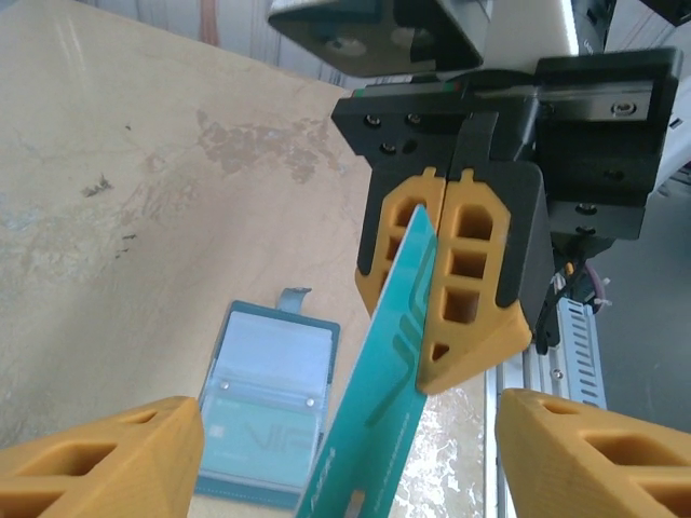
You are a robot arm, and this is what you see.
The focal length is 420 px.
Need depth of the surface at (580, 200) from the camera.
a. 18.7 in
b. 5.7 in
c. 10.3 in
b
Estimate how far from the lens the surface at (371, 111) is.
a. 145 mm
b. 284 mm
a
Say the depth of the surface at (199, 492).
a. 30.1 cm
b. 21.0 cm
a
